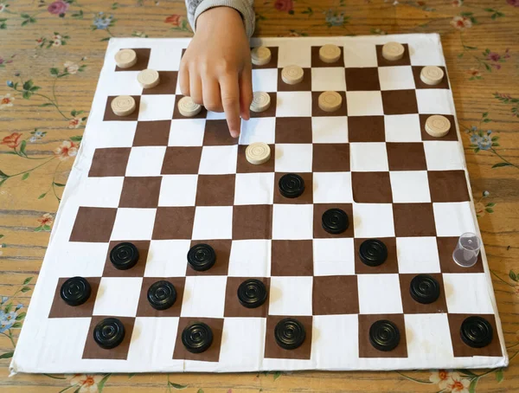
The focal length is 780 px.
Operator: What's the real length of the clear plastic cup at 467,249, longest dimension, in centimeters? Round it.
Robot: 3
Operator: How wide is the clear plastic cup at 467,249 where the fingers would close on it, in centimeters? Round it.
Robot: 2
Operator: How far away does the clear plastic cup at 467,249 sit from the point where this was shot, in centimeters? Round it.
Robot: 66
